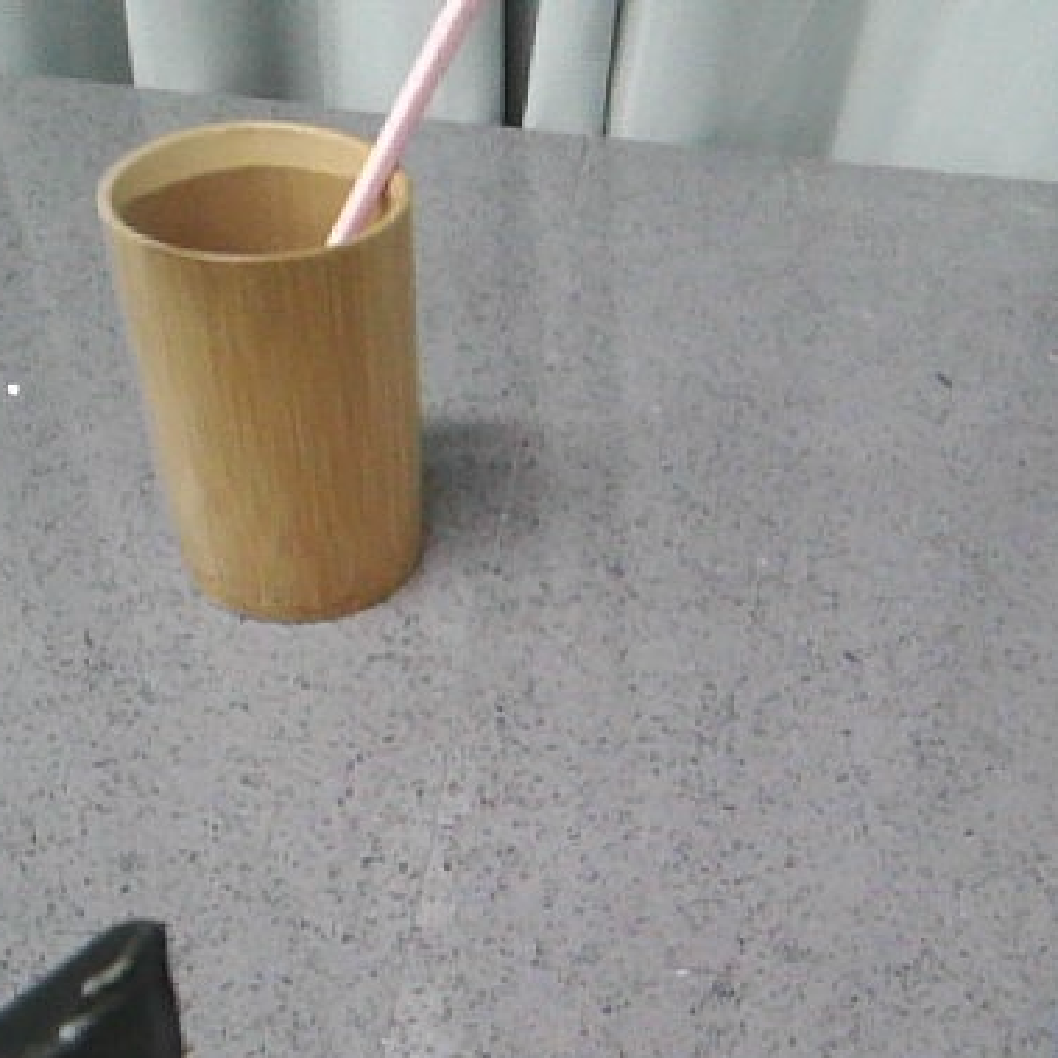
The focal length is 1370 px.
Would you mind estimating how wide the bamboo cup at column 272, row 336 is? Use a full sentence.
Edge to edge, the bamboo cup at column 272, row 336 spans 7.6 cm.
how long is the thing, the bamboo cup at column 272, row 336
Use a full sentence.
Based on the photo, the length of the bamboo cup at column 272, row 336 is estimated at 14.7 cm.
distance from camera to the bamboo cup at column 272, row 336? Use a full sentence.
Measured from the camera, the bamboo cup at column 272, row 336 is 36.2 cm away.
